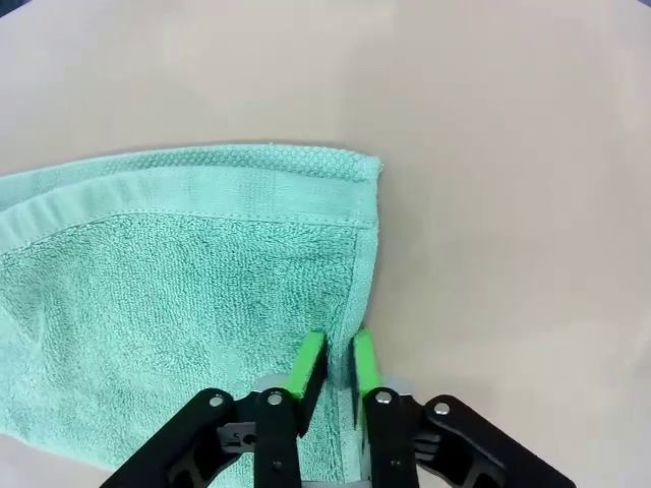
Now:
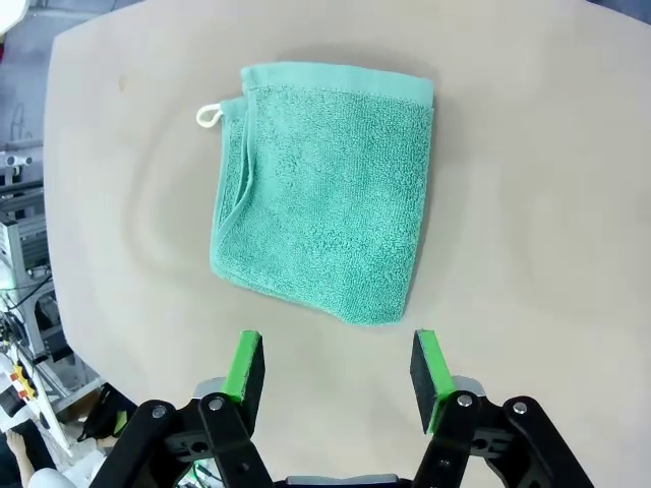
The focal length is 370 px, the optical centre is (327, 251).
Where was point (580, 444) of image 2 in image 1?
out of view
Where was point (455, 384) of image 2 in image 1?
on the gripper
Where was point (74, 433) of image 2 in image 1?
out of view
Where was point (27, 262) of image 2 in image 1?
out of view
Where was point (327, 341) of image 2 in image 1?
[63, 468]
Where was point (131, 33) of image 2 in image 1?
out of view
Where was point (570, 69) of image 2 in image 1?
[173, 52]
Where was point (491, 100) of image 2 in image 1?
[79, 147]
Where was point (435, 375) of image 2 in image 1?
on the gripper
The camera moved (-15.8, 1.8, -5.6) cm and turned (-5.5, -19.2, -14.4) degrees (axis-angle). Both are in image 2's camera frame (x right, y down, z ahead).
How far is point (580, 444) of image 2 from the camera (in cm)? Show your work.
Match in image 1: out of view, so can't triangulate
Depth ≈ 24.2 cm
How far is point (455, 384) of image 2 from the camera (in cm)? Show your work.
Match in image 1: it moves with the camera, so can't triangulate
Depth ≈ 10.7 cm
